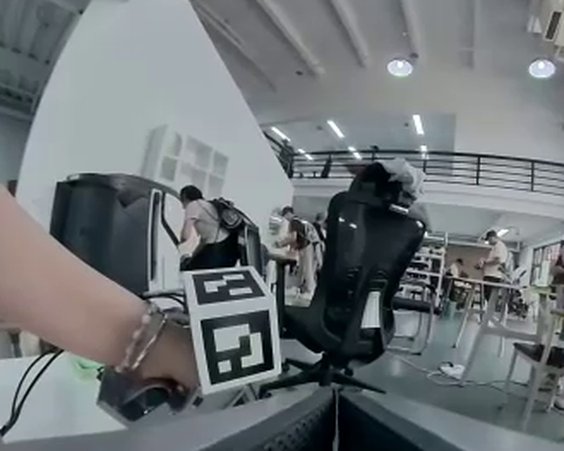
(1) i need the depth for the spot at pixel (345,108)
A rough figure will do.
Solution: 657 centimeters
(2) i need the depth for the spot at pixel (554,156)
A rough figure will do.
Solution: 398 centimeters
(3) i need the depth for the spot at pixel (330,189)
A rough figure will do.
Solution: 677 centimeters
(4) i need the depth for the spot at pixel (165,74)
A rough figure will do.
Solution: 273 centimeters
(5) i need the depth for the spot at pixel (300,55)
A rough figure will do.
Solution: 621 centimeters
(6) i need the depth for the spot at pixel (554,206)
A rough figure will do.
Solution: 382 centimeters
